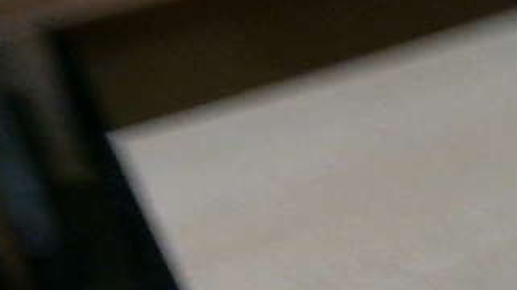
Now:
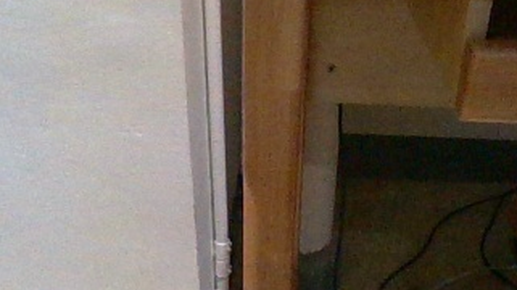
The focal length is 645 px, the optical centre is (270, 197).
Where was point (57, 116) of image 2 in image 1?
out of view
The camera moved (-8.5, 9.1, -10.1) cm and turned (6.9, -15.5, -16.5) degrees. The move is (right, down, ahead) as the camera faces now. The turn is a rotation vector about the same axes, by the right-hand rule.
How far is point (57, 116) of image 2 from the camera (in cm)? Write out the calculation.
In image 1: out of view, so can't triangulate
Depth by eye ~ 75.7 cm
